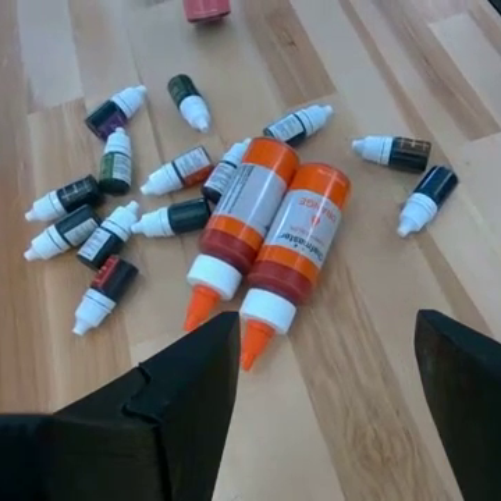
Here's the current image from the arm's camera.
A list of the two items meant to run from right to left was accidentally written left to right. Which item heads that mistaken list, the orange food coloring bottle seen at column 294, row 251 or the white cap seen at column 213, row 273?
the white cap
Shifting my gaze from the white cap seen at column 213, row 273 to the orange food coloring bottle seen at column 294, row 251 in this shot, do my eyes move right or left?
right
